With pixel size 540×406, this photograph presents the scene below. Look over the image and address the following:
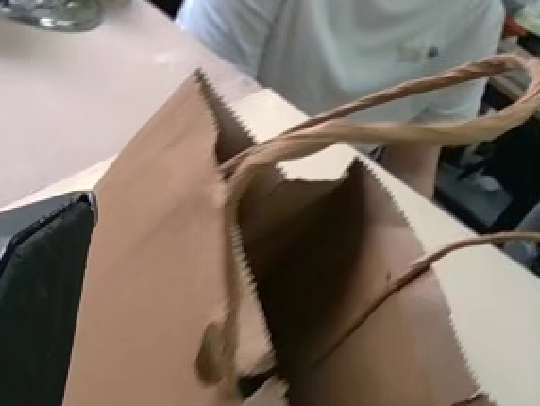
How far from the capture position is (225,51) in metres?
0.905

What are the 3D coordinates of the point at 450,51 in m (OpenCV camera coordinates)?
(0.224, -0.188, 0.930)

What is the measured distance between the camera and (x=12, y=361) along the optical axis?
2.93 inches

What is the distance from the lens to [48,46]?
590 mm

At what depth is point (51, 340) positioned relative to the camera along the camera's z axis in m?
0.087

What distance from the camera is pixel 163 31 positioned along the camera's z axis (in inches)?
32.26

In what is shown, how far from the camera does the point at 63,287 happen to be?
9.2 cm

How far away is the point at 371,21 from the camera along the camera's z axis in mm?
897

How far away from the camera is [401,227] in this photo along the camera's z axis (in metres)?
0.199

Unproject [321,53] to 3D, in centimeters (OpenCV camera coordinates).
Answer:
(6.1, -17.8, 89.9)

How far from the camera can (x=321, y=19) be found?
0.891 metres
